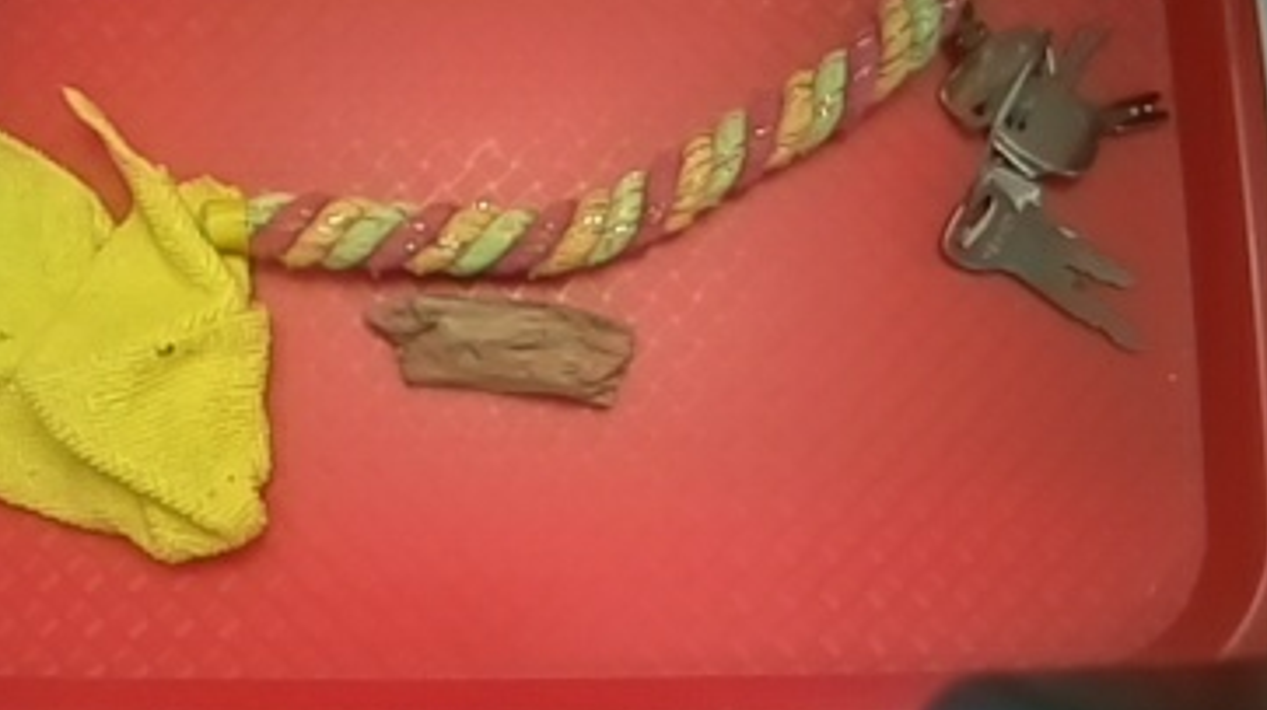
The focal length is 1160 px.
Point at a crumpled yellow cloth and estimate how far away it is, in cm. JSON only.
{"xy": [89, 358], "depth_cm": 28.3}
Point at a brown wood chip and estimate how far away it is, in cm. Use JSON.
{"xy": [509, 341], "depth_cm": 28.6}
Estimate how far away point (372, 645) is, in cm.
28.9
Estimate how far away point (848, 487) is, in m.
0.293
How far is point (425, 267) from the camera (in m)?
0.287
